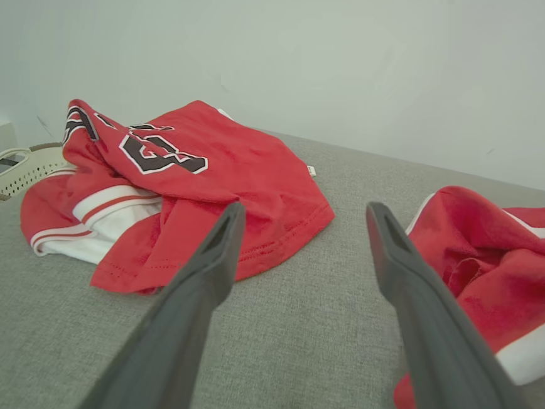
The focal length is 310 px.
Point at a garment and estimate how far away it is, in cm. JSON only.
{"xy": [124, 210], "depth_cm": 20.8}
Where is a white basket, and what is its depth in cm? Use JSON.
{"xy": [48, 154], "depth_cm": 68.3}
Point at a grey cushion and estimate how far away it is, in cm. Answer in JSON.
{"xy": [12, 332], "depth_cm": 16.4}
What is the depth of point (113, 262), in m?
0.19
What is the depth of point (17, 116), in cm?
69.5
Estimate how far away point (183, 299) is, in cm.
6.9
